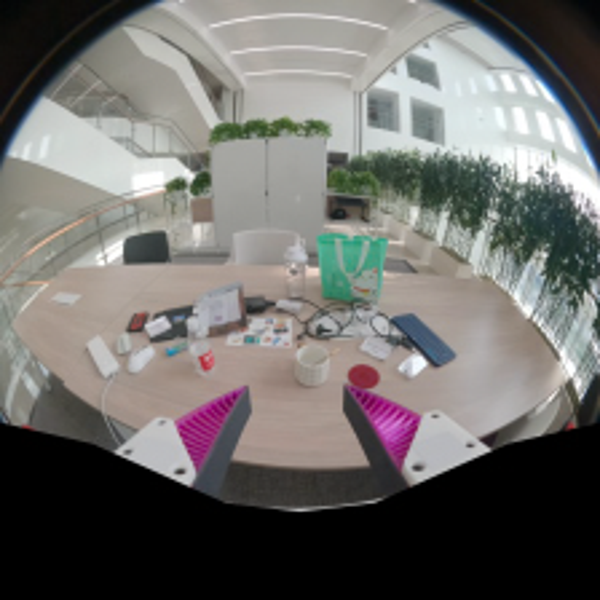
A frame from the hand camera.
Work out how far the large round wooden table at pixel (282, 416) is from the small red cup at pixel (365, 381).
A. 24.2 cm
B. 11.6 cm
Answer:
A
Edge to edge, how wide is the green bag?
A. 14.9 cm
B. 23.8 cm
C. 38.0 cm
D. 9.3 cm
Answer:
B
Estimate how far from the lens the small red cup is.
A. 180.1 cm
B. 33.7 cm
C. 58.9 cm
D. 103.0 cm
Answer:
C
